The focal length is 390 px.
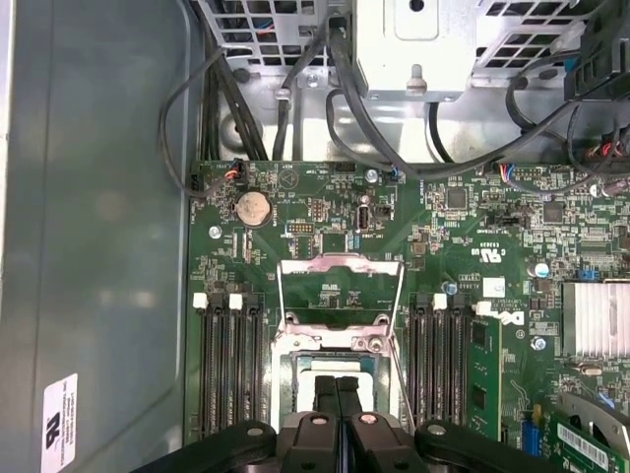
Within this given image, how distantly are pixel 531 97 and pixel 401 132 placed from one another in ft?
0.290

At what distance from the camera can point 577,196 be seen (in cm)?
23.4

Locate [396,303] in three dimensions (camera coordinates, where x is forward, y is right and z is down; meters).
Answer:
(0.229, 0.049, 0.036)

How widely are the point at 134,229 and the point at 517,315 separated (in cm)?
21.6

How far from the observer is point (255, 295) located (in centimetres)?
21.9

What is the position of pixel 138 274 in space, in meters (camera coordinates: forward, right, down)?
(0.181, -0.081, 0.016)

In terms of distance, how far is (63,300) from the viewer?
0.422 ft

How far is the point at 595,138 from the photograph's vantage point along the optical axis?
24.1 centimetres

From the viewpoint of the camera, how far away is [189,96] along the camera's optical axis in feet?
0.782

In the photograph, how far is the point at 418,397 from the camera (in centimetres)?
22.9

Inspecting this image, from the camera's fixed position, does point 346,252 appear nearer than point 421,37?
No

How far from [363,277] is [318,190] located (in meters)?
0.059

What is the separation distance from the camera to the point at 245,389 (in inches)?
9.16

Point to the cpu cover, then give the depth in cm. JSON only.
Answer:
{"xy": [341, 263], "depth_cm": 23.1}

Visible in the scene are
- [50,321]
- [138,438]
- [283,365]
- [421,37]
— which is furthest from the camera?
[283,365]

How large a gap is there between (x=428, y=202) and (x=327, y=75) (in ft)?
0.344

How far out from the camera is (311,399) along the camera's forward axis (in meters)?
0.224

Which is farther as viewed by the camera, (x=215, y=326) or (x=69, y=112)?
(x=215, y=326)
